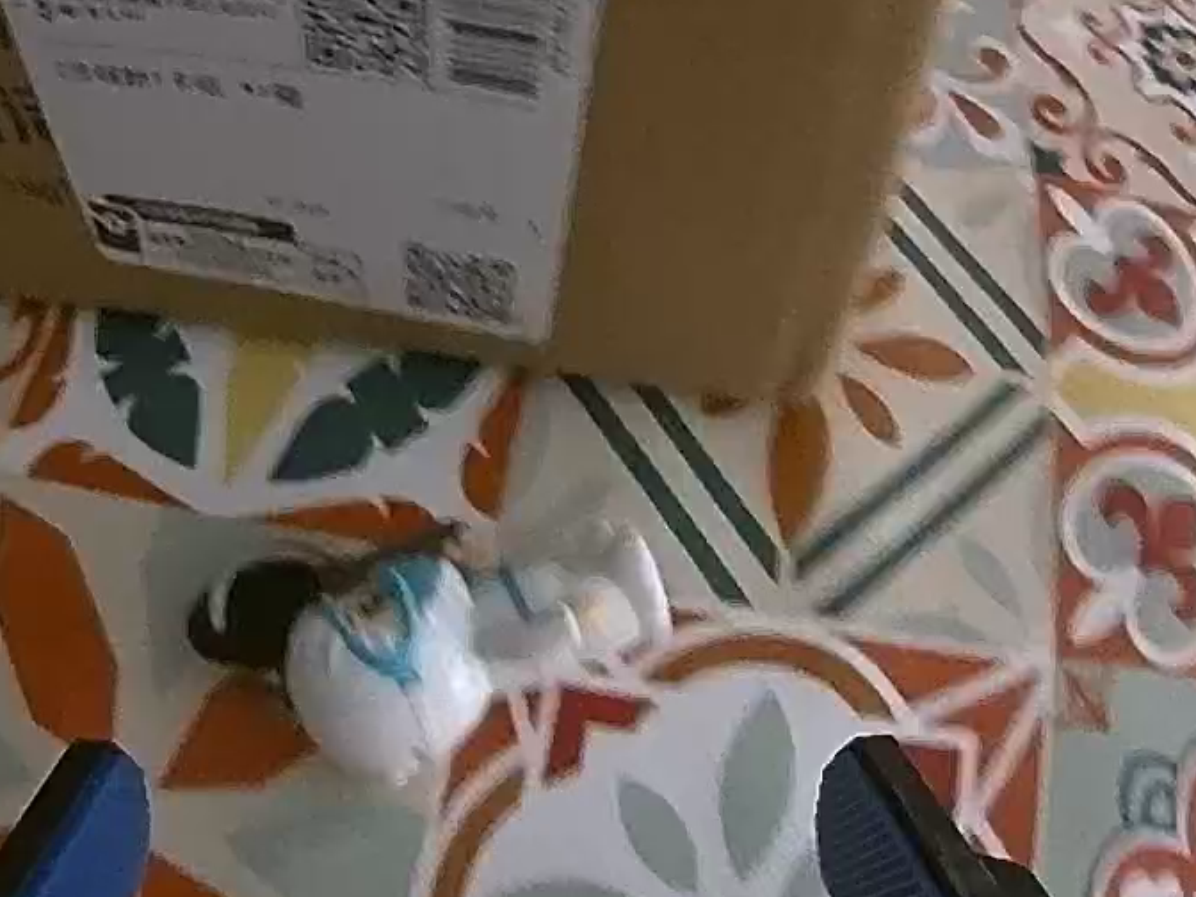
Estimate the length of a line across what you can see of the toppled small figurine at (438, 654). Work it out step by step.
Real size ≈ 5.4 cm
Edge pixels: (273, 681), (668, 617)
Size in pixels = sqrt((668 - 273)^2 + (681 - 617)^2) = 400 px
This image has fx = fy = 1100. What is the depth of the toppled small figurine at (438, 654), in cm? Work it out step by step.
Distance from the camera = focal length * real size / size in pixels = 1100 * 5.4 / 400 = 14.8 cm
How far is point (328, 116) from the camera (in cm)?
13.3
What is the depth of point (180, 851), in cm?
15.5
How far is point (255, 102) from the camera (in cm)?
13.2
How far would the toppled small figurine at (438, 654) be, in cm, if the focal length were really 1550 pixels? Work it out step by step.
Distance from the camera = focal length * real size / size in pixels = 1550 * 5.4 / 400 = 20.9 cm
